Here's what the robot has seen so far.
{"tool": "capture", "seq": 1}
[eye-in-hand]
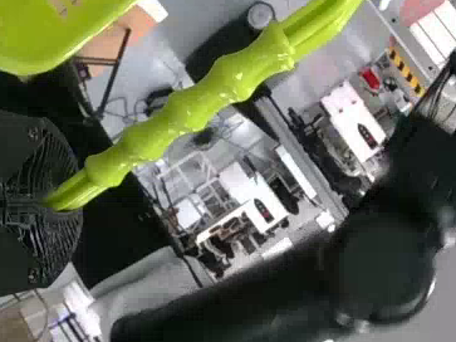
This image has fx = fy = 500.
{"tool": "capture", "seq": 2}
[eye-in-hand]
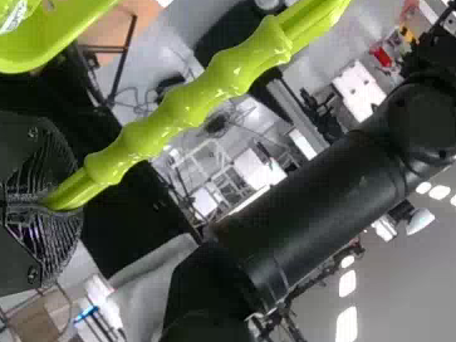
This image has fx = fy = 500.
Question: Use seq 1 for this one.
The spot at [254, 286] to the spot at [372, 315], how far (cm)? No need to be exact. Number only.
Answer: 8

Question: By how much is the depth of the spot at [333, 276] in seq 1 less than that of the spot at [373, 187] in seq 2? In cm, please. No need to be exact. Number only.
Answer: 8

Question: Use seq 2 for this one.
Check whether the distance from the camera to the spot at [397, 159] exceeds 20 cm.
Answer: yes

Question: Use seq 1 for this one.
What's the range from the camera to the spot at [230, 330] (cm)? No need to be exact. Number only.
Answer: 33

